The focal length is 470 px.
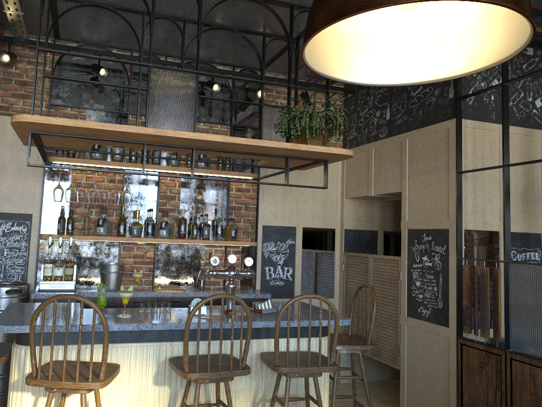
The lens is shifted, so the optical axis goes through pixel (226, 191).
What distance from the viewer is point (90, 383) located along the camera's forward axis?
2.35 meters

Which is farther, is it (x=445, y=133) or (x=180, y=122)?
(x=445, y=133)

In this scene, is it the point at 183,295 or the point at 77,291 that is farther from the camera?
the point at 183,295

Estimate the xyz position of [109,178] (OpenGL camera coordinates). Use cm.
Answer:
(-113, 12, -451)

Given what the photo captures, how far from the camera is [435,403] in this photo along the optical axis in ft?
12.2

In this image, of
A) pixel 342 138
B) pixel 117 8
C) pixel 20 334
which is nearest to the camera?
pixel 20 334

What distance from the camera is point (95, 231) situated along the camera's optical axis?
170 inches

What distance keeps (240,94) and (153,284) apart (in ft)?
7.12

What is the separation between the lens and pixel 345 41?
0.96 metres

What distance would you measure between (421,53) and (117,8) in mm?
3323

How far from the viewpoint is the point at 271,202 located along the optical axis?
5.00m

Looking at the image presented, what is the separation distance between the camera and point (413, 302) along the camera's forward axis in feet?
13.2

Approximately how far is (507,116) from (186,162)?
2.76 meters

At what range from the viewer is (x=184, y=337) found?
2613 mm

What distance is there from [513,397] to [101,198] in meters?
3.01

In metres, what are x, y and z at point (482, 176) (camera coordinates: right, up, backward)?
(2.06, 0.12, -3.75)

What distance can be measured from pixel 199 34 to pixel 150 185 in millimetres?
1745

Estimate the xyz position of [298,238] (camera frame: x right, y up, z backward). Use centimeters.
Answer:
(78, -51, -506)

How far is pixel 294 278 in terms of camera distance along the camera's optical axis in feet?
16.5

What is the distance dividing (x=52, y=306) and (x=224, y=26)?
8.68 ft

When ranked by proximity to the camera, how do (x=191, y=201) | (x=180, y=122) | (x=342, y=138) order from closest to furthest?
(x=180, y=122)
(x=191, y=201)
(x=342, y=138)

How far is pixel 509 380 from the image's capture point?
3.10 meters

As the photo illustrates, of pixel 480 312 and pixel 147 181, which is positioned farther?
pixel 147 181
